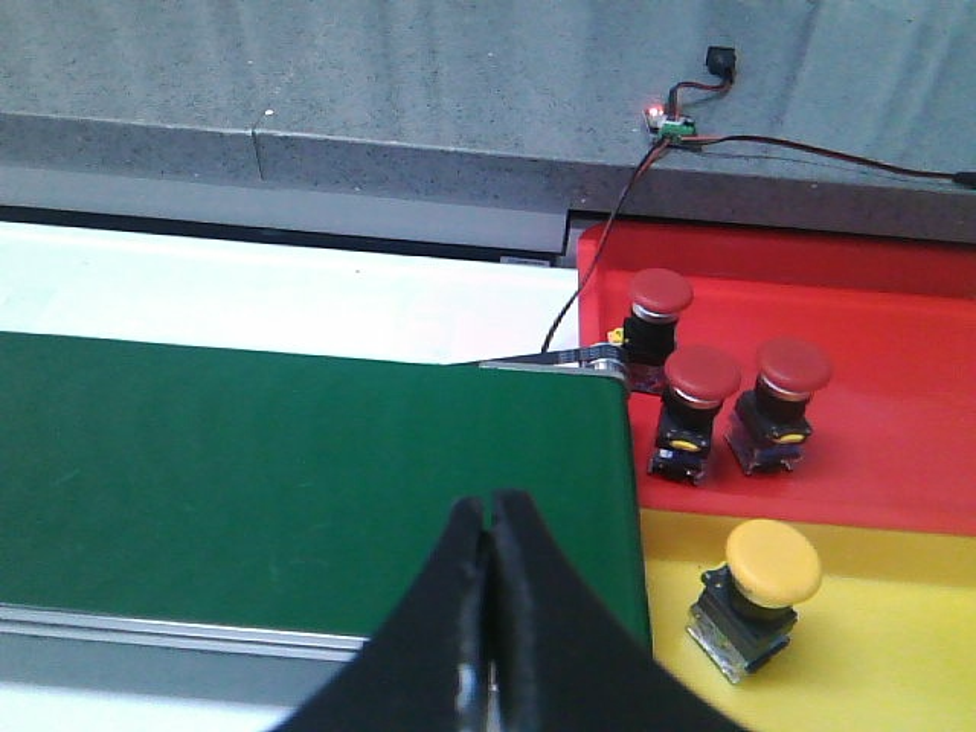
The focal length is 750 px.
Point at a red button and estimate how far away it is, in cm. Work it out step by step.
Pixel: (703, 372)
Edges: (665, 373), (740, 373)
Span in pixels = 740 − 665 = 75 px
Real span ≈ 3.7 cm
Depth = focal length × real span ÷ span in pixels = 750 × 3.7 ÷ 75 = 37.0 cm
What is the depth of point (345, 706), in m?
0.06
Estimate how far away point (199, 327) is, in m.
0.51
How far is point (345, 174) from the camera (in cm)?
52.4
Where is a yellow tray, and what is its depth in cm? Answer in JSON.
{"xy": [879, 656], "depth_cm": 35.3}
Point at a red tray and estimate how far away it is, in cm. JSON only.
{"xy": [889, 305], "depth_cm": 54.9}
